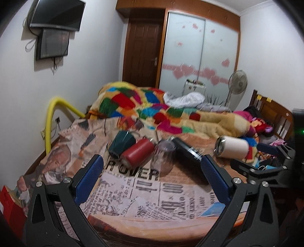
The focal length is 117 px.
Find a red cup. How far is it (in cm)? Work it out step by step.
Position in the image: (137, 154)
Endpoints: (132, 145), (145, 162)
Size in the image = √((145 - 132)² + (162 - 145)²) = 21 px
True size ≈ 6.6 cm
Distance from the camera = focal length · true size / size in the image = 117 · 6.6 / 21 = 36.8 cm
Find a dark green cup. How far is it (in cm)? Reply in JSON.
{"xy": [121, 143], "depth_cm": 35.6}
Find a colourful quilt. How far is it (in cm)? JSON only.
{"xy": [152, 112], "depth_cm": 88.2}
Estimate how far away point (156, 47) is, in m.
2.34
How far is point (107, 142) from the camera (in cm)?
60.6
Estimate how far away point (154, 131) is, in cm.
65.1
